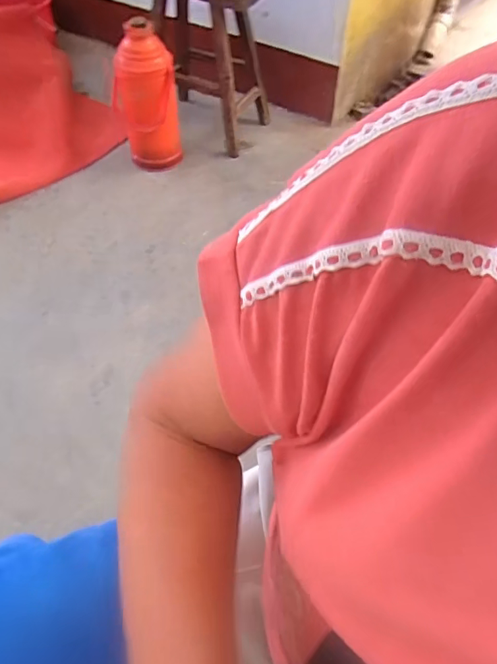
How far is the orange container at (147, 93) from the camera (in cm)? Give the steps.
Edge pixels: (137, 16), (151, 170)
Physical size ≈ 43.2 cm
Apparent size = √((151 - 137)² + (170 - 16)²) = 155 px
Focal length ≈ 480 px
Distance from the camera = focal length × physical size / apparent size = 480 × 43.2 / 155 = 133.8 cm
